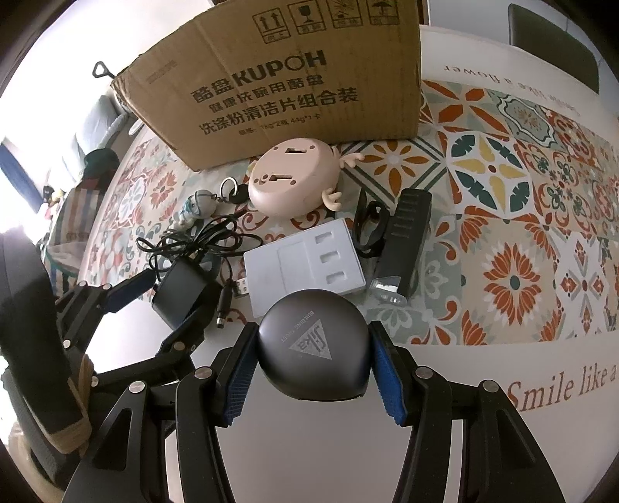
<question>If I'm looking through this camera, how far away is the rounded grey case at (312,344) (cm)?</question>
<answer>Looks like 10 centimetres.</answer>
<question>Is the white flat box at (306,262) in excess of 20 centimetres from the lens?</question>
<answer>nope</answer>
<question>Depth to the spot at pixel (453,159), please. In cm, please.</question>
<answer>I'd estimate 16 centimetres.</answer>
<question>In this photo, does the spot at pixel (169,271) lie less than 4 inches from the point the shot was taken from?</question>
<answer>nope</answer>
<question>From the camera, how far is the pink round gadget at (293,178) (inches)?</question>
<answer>It's roughly 6 inches from the lens.</answer>
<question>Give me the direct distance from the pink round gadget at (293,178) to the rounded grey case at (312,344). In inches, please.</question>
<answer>Close to 4 inches.</answer>
